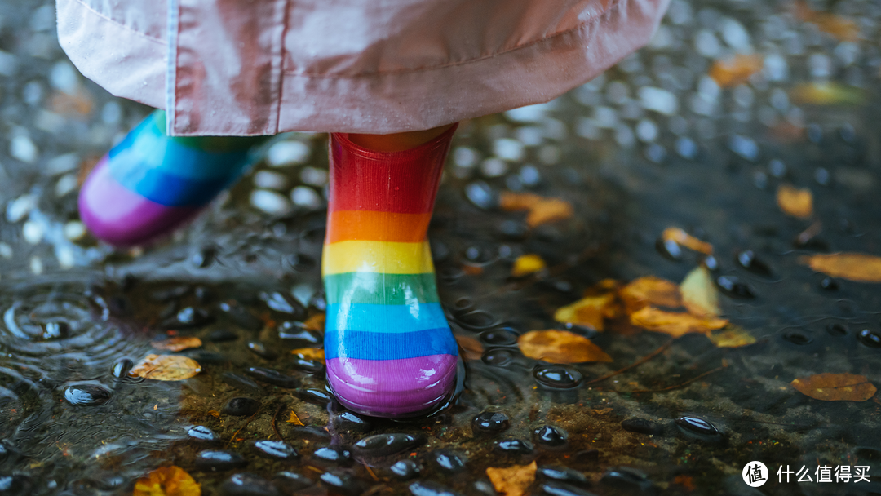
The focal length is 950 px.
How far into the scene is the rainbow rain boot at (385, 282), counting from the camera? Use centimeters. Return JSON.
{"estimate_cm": 62.8}

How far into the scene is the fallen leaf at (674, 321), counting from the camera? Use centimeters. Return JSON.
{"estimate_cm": 69.7}

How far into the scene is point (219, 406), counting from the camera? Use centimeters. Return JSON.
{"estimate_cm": 60.7}

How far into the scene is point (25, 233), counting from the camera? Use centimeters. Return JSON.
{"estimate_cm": 74.9}

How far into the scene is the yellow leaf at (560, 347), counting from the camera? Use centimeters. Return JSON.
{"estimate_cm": 67.2}

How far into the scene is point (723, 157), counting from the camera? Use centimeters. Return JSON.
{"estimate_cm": 90.0}

